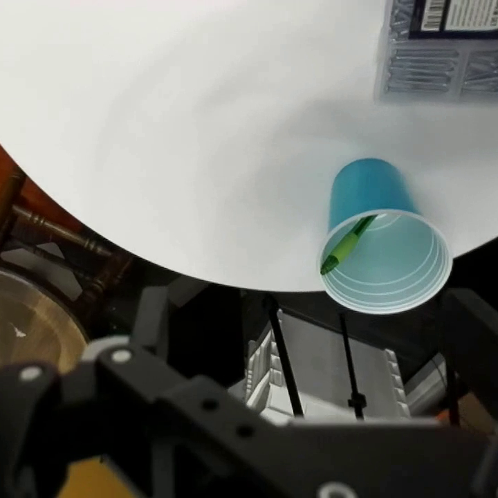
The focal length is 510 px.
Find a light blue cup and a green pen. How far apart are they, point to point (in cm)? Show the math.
Light blue cup: at (394, 270), depth ≈ 42.4 cm
Green pen: at (348, 243), depth ≈ 40.1 cm
Offset across the image ≈ 5.0 cm
Depth offset = 42.4 - 40.1 = 2.3 cm
Total distance = √(offset across the image² + depth offset²) = √(5.0² + 2.3²) = 5.5 cm
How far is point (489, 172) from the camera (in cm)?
43.6
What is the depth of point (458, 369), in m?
0.147
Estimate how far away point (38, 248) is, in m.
1.416
